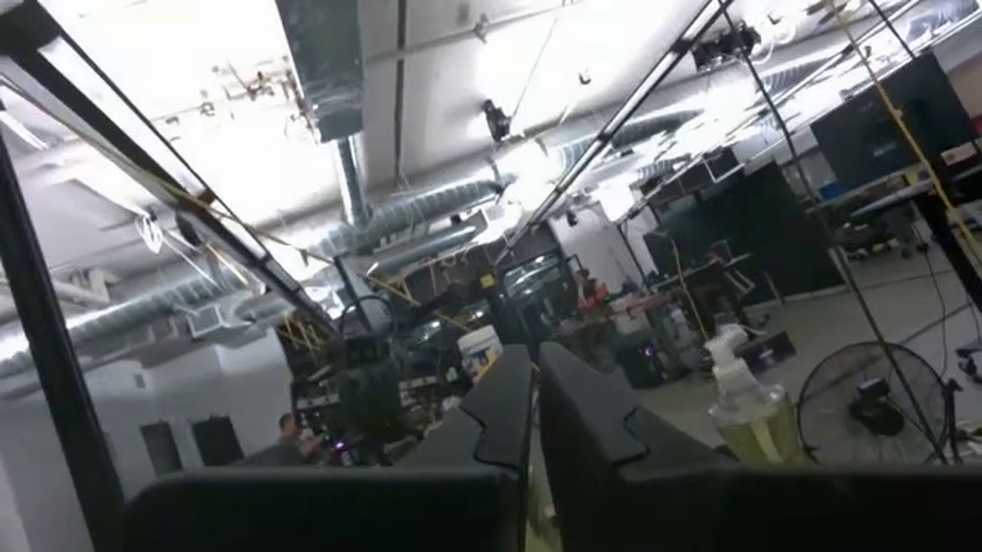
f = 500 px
Can you tell me the distance from the gripper's fingers to the soap bottle? (Unit: centimetres) Number only. -> 34.8
